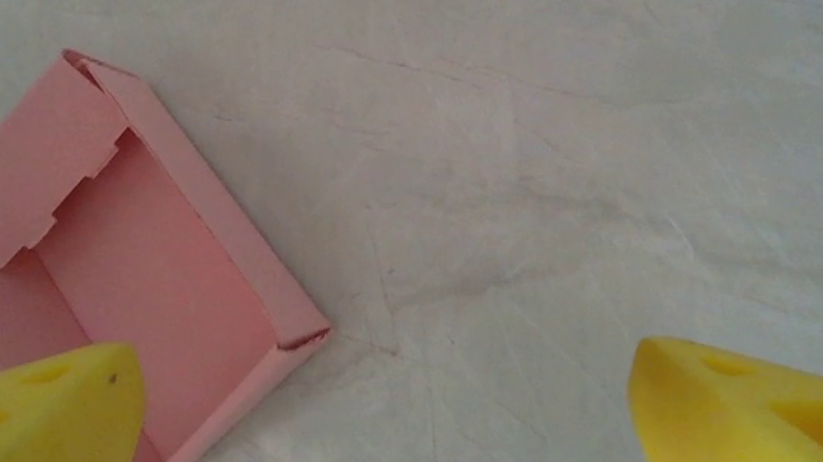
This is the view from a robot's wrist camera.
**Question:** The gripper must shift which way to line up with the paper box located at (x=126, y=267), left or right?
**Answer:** left

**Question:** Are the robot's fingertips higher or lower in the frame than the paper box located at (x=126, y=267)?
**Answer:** lower

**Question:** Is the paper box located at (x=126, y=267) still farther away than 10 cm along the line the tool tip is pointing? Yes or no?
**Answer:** yes

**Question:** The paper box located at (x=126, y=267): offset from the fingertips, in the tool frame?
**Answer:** left by 11.7 cm, then down by 9.8 cm, then forward by 15.2 cm

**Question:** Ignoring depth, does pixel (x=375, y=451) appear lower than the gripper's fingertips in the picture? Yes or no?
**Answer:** yes

